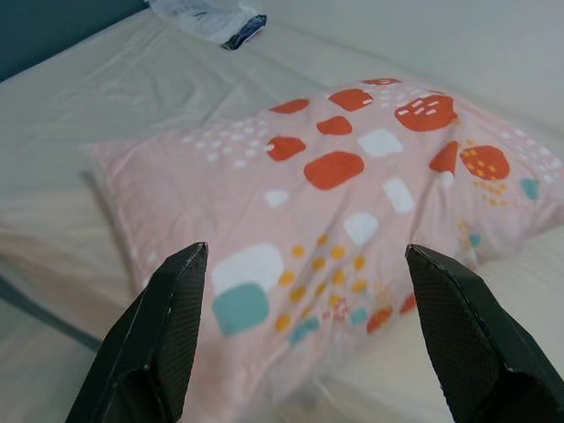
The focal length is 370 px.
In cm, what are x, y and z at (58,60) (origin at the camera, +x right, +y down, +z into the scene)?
(-49.9, -33.6, 82.1)

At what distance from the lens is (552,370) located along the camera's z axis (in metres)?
0.07

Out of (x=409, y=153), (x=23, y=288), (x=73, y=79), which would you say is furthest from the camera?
(x=73, y=79)

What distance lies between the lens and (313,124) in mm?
487

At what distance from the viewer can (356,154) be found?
1.475 ft

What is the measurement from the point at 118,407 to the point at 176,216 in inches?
13.36

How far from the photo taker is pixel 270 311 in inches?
13.51

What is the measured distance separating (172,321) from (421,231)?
1.191 feet

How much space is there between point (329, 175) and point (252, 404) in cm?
24.3

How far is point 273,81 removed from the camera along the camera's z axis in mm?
859

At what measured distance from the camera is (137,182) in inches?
16.87

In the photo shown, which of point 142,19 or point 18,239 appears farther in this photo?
point 142,19

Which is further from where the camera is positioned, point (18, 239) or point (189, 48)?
point (189, 48)

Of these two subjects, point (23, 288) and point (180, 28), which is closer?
point (23, 288)

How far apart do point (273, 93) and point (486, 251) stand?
54.8 centimetres

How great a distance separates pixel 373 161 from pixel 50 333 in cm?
79.2

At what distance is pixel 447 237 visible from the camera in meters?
0.40

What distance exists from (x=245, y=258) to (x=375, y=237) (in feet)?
0.44

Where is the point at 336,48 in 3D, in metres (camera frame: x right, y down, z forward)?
(0.149, -0.440, 1.003)

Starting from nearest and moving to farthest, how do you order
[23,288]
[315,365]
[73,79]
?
1. [315,365]
2. [23,288]
3. [73,79]

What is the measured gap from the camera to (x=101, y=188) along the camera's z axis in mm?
463

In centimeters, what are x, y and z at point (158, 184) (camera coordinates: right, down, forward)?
(-14.0, -3.1, 42.2)

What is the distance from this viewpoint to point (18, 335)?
2.650 feet
